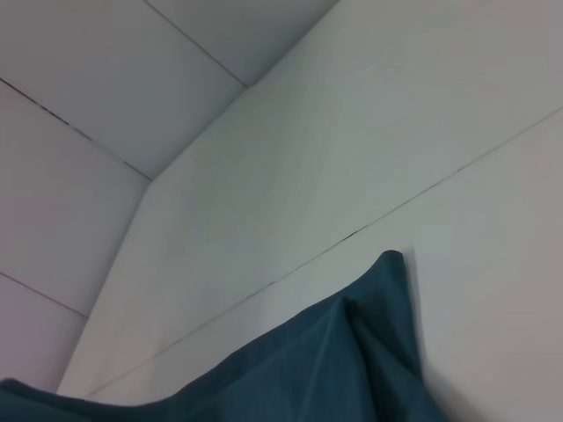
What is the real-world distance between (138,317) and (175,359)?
0.685 ft

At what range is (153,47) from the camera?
1.03 meters

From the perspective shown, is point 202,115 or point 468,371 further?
point 202,115

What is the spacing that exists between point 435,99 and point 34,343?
85.0 centimetres

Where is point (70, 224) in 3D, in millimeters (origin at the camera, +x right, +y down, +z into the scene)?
(-453, 25, 1126)

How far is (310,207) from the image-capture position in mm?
567

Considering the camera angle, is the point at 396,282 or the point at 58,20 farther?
the point at 58,20

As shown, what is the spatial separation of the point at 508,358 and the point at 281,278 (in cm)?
27.3

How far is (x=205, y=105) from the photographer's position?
3.657ft

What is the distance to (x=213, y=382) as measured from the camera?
505 millimetres

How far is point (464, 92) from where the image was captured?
0.46 metres

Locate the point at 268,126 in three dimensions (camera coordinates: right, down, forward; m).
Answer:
(-0.029, -0.136, 0.834)

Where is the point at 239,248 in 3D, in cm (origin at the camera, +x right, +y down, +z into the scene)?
(-5.8, 4.4, 65.2)

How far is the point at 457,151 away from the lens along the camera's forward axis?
0.42m

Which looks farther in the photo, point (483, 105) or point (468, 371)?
point (483, 105)

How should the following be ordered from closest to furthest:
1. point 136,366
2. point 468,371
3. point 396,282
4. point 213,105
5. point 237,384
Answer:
point 468,371 < point 396,282 < point 237,384 < point 136,366 < point 213,105

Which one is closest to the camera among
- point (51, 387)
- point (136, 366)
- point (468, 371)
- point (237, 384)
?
point (468, 371)

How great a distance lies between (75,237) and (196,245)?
456 millimetres

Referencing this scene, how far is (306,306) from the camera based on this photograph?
0.47 meters

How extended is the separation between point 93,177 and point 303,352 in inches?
36.13

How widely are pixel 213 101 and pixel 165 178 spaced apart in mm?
219

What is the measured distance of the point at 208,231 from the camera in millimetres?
778

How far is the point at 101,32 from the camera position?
102.1cm
